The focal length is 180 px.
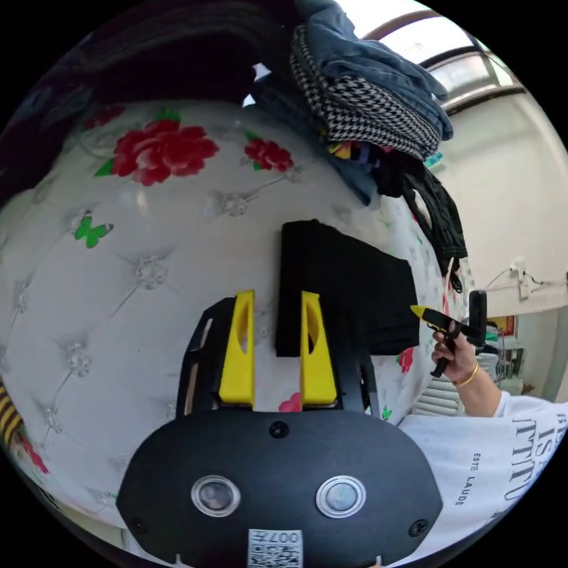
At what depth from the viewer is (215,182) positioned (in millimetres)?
172

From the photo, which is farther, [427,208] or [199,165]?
[427,208]

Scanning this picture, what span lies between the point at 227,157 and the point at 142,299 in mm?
190

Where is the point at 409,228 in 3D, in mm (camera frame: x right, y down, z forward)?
(351, -158, 410)

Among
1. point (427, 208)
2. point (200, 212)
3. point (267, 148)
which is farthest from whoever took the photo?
point (427, 208)

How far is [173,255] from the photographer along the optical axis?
0.461ft

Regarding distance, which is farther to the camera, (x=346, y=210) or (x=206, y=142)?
(x=346, y=210)

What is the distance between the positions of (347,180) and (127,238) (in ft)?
1.131

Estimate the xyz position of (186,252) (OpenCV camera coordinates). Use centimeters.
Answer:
(-9.0, -3.0, 14.7)

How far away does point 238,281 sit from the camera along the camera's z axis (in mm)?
166

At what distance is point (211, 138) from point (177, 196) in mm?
107

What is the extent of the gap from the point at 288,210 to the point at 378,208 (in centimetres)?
23.8

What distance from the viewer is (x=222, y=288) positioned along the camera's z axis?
157 millimetres

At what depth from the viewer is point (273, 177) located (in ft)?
0.692

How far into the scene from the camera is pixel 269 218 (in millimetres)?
196

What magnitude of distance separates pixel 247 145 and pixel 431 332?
1.942 ft

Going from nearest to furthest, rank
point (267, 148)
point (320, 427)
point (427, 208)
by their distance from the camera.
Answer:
point (320, 427), point (267, 148), point (427, 208)

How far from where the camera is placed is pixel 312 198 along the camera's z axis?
0.236 m

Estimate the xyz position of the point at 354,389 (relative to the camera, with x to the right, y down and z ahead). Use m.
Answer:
(0.029, 0.043, 0.062)

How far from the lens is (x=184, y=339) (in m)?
0.133

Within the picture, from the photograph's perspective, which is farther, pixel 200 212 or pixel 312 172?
pixel 312 172

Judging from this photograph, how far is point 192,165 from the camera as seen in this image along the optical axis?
0.161 m
